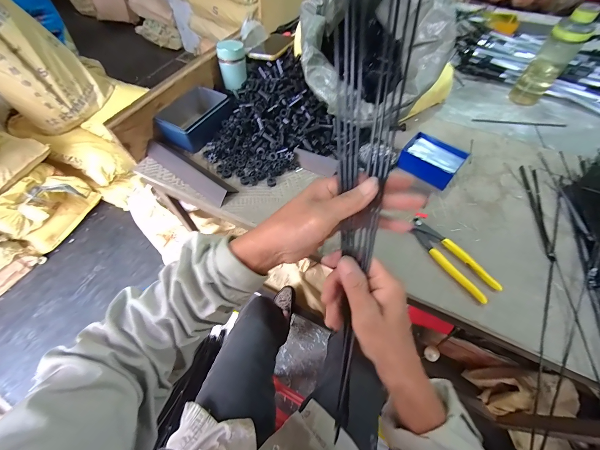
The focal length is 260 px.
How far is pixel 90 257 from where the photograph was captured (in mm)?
1415

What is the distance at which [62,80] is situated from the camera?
1.317 meters

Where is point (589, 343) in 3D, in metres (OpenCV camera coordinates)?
(0.407, 0.166, 0.360)

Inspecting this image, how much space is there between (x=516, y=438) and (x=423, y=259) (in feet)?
2.892

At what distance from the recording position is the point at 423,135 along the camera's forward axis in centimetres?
54.5

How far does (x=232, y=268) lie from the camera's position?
238 millimetres

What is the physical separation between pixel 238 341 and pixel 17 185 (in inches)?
58.90

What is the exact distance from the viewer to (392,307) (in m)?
0.220

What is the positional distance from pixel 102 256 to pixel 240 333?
49.21 inches

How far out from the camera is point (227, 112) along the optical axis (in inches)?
24.22

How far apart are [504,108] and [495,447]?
44.38 inches

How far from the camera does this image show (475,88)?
736mm

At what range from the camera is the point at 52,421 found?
184 mm

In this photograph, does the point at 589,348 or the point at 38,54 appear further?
the point at 38,54

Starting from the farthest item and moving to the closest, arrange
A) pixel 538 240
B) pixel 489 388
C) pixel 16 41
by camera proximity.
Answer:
1. pixel 16 41
2. pixel 489 388
3. pixel 538 240

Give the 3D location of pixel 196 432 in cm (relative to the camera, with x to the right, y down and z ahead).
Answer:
(-18.0, 36.2, 44.8)

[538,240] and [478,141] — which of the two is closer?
[538,240]

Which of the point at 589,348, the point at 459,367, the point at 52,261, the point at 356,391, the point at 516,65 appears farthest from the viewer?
the point at 52,261

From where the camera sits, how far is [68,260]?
1.418 m

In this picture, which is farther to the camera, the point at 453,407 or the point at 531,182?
the point at 531,182

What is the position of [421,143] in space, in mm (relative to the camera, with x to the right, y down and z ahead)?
(256, -171, 540)

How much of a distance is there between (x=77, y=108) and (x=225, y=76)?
1.335 meters

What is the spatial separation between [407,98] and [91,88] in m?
1.751
